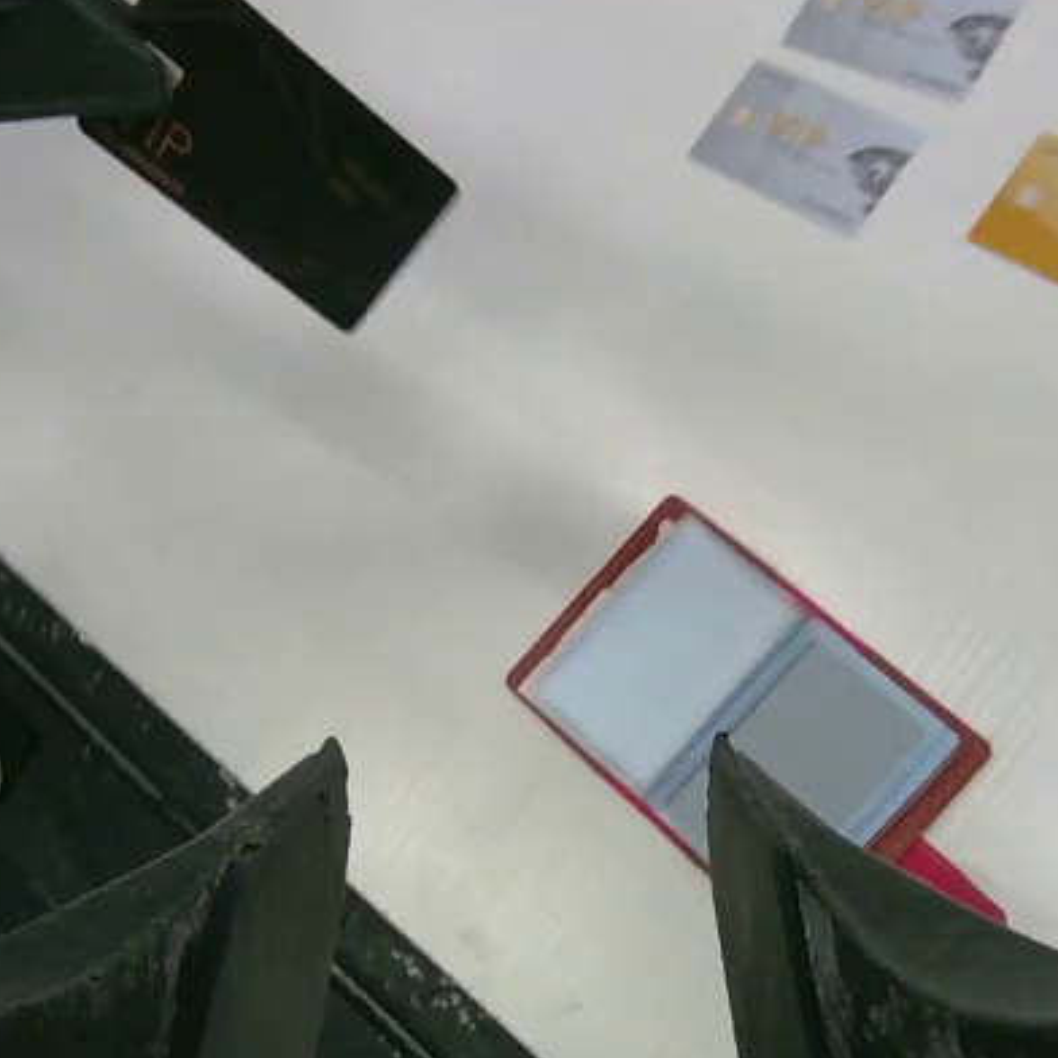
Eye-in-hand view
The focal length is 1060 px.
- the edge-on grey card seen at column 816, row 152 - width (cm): 5.2
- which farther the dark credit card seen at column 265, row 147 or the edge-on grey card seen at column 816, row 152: edge-on grey card
